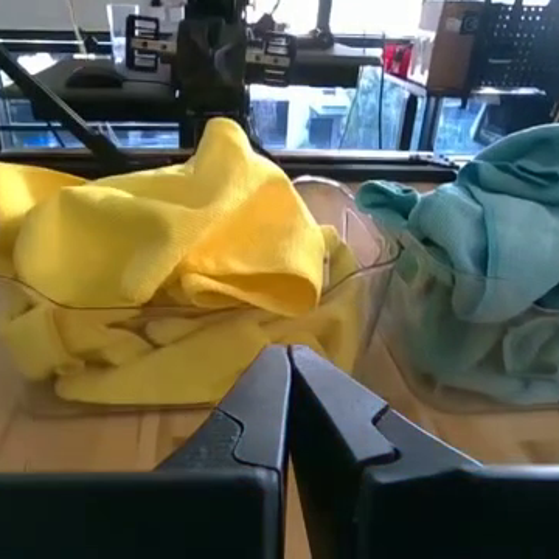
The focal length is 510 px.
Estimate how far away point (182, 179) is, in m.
0.310
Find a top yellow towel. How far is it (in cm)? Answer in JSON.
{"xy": [197, 232], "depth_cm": 27.4}
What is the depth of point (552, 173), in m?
0.328
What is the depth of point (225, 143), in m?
0.310
